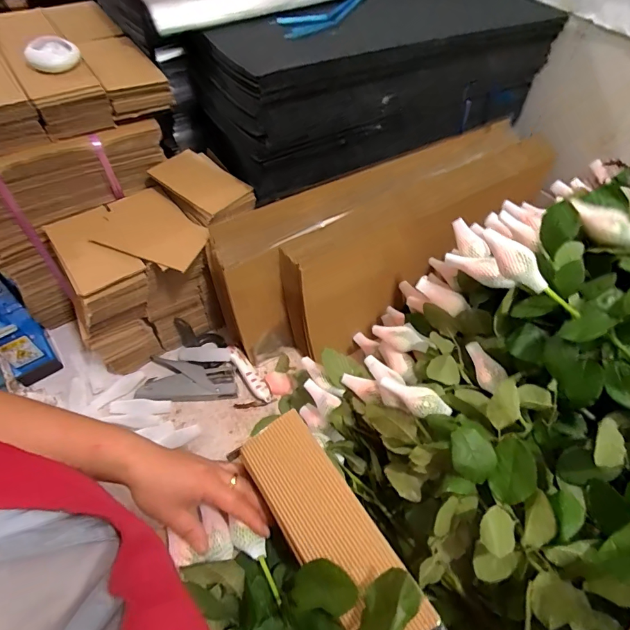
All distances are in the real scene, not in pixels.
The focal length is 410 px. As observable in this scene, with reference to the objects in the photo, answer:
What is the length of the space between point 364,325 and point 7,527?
54.2cm

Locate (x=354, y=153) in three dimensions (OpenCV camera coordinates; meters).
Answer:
(0.059, -0.240, 0.603)

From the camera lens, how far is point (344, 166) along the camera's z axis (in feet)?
2.008

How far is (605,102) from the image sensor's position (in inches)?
26.50

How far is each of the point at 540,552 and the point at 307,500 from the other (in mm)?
219

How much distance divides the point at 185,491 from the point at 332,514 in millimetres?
139

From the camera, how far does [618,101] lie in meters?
0.660

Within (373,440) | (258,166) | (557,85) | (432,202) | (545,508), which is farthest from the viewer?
(557,85)

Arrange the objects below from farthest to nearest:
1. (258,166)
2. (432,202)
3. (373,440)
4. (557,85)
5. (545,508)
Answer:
1. (557,85)
2. (432,202)
3. (258,166)
4. (373,440)
5. (545,508)

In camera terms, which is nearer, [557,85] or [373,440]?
[373,440]

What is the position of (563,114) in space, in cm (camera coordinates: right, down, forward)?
(44.8, -36.1, 73.0)

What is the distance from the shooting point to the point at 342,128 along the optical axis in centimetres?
55.6

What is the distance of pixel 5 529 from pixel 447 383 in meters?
0.427

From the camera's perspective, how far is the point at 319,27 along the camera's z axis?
55.4 cm

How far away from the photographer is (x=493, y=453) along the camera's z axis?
1.295ft

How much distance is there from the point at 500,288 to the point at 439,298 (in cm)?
7.2

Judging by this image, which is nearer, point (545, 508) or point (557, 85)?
point (545, 508)

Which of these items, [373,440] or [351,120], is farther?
[351,120]

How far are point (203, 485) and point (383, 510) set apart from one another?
0.208 m

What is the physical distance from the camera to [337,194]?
592mm

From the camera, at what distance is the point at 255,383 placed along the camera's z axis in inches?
25.10

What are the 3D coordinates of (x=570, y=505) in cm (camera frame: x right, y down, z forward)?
(23.9, 17.8, 37.9)

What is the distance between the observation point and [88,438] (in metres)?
0.375
